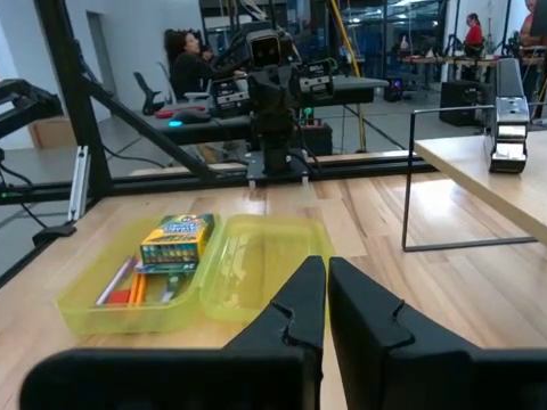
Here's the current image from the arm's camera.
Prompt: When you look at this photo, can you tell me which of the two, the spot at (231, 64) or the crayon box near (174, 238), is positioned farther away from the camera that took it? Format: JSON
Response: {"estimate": "spot at (231, 64)"}

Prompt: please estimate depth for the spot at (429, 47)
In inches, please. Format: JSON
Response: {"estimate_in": 179.1}

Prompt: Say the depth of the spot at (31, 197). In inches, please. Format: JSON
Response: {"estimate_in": 30.5}

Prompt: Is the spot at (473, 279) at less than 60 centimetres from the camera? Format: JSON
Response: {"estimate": true}

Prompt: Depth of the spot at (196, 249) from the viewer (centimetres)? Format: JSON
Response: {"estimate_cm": 45.5}

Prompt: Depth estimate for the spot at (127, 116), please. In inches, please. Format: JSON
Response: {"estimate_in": 28.3}

